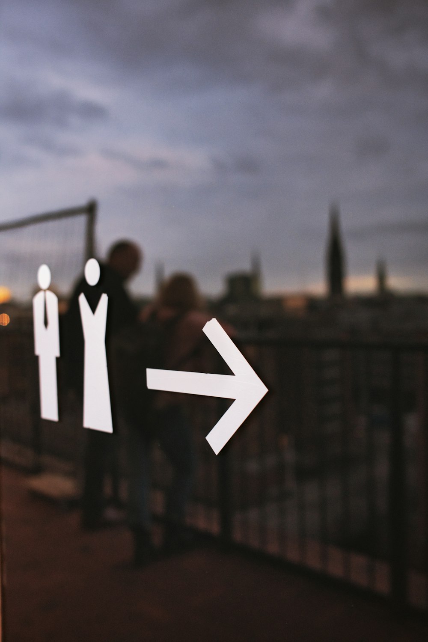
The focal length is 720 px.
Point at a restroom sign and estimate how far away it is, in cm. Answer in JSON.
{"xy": [156, 378], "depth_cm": 57.4}
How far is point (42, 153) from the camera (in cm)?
69.6
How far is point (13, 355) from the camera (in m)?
0.79
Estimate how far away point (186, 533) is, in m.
0.68
